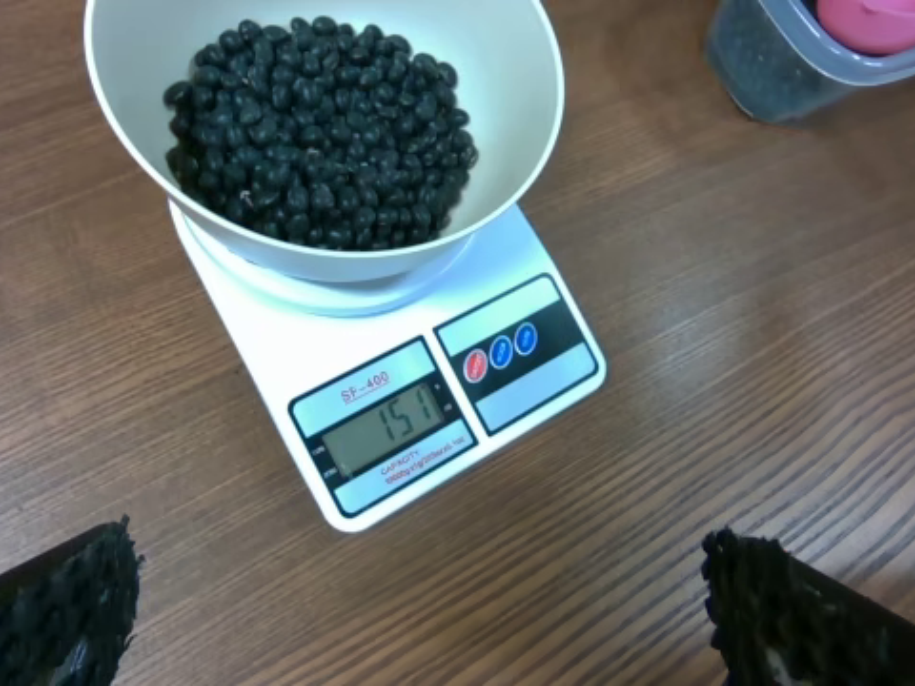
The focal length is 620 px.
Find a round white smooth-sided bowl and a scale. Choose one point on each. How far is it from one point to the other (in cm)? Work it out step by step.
Round white smooth-sided bowl: pixel (488, 37), depth: about 26.9 cm
Scale: pixel (412, 364), depth: about 27.5 cm
Offset in the image plane: about 14.7 cm
Depth offset = 27.5 - 26.9 = 0.6 cm
Distance = sqrt(offset in the image plane^2 + depth offset^2) = sqrt(14.7^2 + 0.6^2) = 14.7 cm
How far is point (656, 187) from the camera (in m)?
0.362
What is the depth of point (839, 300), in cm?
36.9
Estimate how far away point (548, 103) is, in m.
0.236
